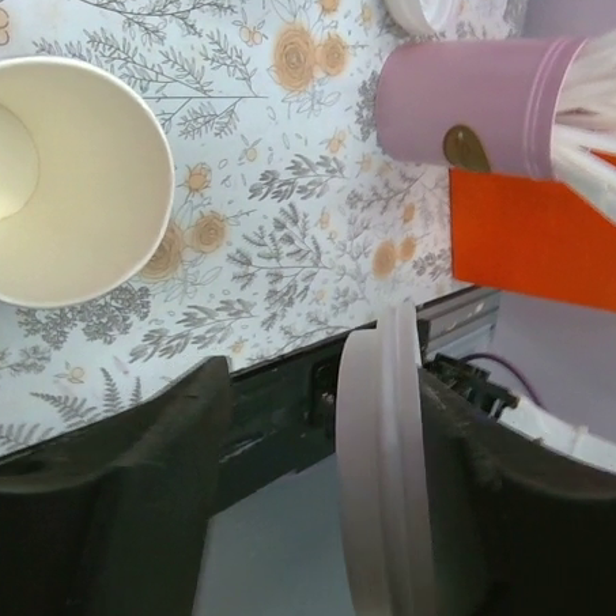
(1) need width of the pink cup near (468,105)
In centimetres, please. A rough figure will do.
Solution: 10 cm
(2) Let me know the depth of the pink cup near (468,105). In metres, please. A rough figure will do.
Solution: 0.41 m
